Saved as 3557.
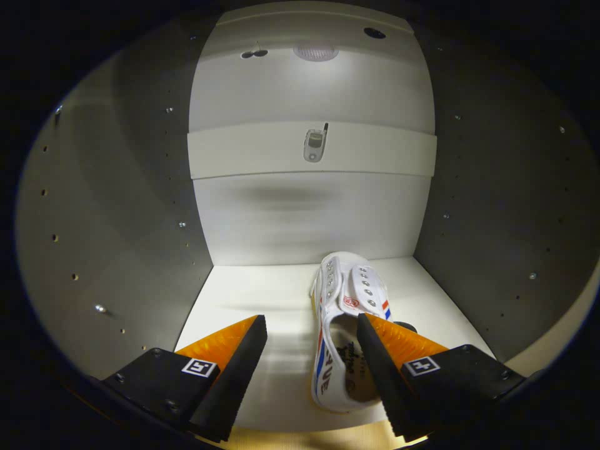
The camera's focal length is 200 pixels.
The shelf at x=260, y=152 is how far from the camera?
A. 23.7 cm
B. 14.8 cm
A
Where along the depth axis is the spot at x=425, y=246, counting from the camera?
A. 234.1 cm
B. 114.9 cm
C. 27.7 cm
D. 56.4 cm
C
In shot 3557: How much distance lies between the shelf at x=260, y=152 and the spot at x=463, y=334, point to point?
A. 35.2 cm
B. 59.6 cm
A
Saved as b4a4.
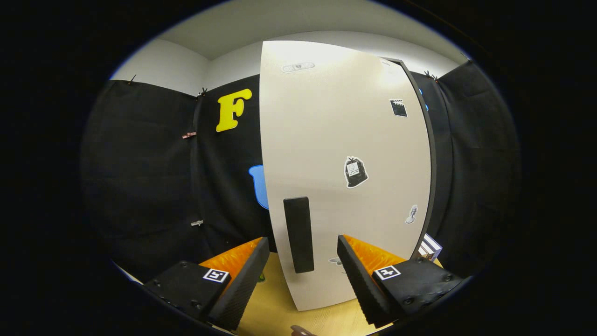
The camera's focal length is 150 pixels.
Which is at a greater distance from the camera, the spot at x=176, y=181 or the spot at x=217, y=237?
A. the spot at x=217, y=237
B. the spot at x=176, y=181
A
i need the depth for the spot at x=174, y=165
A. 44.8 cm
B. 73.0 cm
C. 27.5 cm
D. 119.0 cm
B
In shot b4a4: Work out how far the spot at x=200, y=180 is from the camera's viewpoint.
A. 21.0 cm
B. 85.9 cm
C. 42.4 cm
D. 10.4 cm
B
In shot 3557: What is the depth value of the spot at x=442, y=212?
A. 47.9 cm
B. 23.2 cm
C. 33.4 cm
B
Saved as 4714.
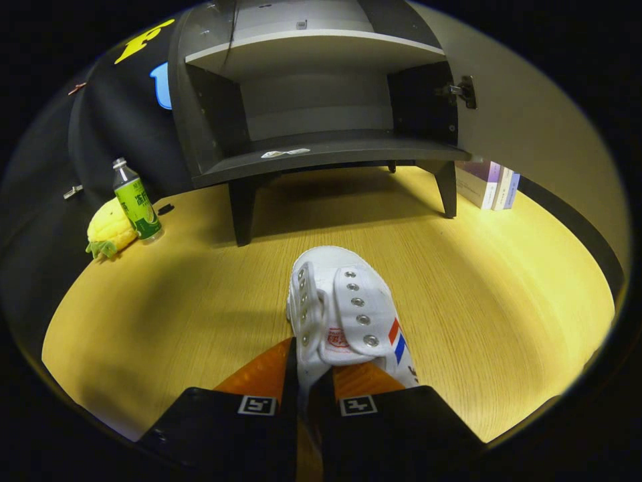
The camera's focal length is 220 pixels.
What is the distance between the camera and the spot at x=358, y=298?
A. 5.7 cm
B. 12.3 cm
B
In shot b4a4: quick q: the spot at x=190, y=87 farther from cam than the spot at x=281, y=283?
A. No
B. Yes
B
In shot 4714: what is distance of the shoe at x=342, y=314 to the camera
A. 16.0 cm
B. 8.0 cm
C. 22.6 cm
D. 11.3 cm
D
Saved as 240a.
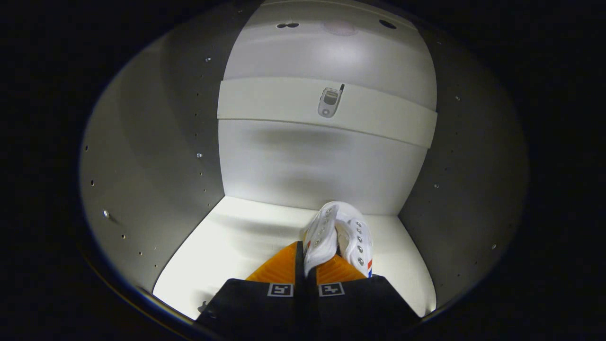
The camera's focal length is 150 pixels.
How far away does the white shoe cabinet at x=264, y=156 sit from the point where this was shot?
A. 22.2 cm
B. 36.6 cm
A
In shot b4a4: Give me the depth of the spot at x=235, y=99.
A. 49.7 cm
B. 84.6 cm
B
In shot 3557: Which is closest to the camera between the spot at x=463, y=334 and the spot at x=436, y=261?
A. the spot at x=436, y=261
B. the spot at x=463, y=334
B
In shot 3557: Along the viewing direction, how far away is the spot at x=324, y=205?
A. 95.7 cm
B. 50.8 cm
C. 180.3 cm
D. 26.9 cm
D
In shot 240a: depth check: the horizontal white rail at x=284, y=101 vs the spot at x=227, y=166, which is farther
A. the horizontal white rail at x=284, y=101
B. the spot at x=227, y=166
B
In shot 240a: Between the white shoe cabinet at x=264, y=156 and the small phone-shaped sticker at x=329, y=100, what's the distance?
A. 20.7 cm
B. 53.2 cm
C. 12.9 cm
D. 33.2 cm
C
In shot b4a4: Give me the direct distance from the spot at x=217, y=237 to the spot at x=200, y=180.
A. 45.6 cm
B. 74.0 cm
A
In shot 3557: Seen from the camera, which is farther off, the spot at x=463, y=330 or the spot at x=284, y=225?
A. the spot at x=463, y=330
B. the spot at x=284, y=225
B
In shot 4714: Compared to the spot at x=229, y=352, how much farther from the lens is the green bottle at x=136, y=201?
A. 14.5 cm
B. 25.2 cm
A
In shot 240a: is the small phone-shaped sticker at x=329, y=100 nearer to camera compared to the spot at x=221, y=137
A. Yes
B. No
A
